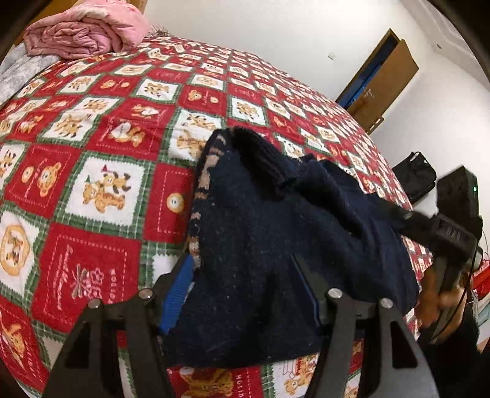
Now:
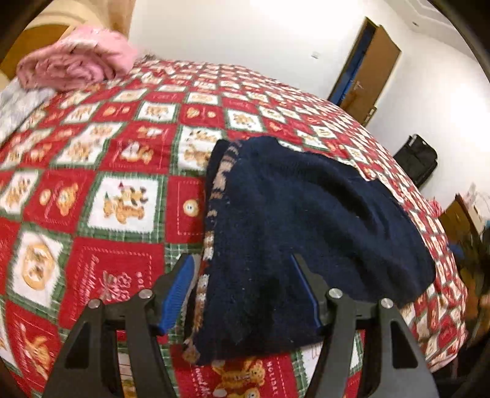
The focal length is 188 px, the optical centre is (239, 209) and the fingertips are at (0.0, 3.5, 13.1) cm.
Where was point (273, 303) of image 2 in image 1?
[257, 314]
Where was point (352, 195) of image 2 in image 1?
[347, 208]
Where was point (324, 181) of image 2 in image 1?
[319, 189]
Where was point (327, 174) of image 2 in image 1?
[323, 182]
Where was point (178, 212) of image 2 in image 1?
[161, 205]
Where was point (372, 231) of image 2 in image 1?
[364, 247]
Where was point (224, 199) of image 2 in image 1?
[209, 200]
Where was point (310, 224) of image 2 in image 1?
[301, 234]
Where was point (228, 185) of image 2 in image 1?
[214, 183]
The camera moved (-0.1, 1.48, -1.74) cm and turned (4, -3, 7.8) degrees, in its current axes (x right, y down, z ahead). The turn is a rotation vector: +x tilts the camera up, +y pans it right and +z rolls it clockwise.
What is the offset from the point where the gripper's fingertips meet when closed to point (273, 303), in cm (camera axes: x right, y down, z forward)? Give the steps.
Match in image 1: (257, 314)
Lens distortion: too large to triangulate
Depth ≈ 12.6 cm
Right of the camera ≈ 2.5 cm
Down from the camera ≈ 7.1 cm
Offset = (right, down, depth) − fingertips = (2.5, 7.1, 12.6) − (0.0, 3.5, 13.1) = (2.5, 3.6, -0.5) cm
Would closing now pinch that exact spot? no
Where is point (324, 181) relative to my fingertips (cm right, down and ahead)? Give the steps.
Match in image 1: (319, 189)
Lens distortion: small
Without the rotation = (319, 189) rotated by (-4, 3, -7.8) degrees = (328, 190)
Disparity in y = 190 − 181 = 9 px, too small to triangulate
Depth ≈ 22.1 cm
Right of the camera ≈ 10.8 cm
Down from the camera ≈ -3.5 cm
Offset = (right, down, depth) − fingertips = (10.8, -3.5, 22.1) − (0.0, 3.5, 13.1) = (10.8, -7.0, 9.0) cm
Would closing now pinch that exact spot? no
